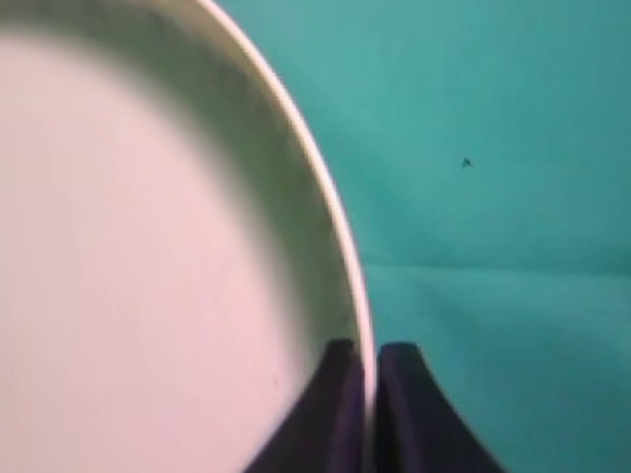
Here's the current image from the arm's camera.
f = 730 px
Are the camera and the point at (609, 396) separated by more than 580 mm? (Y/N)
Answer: N
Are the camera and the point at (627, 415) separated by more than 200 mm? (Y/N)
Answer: Y
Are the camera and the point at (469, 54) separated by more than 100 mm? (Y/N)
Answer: Y
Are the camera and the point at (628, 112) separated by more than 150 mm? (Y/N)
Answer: Y
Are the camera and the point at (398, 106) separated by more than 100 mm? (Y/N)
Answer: Y
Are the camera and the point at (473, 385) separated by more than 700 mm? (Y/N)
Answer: N
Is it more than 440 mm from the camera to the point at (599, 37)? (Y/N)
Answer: N
